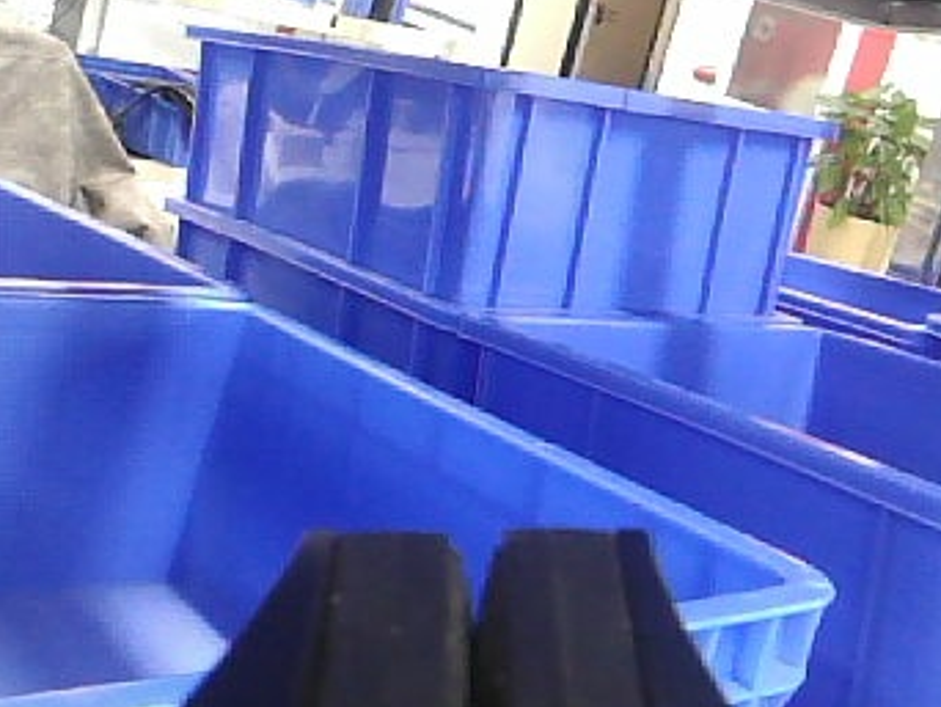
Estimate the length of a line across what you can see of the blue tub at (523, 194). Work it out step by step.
True size ≈ 49.7 cm
Opposite edges: (194, 143), (789, 235)
Size in pixels = √((789 - 194)² + (235 - 143)²) = 602 px
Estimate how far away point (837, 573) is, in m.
0.593
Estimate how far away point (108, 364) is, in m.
0.686
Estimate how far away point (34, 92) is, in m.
2.091
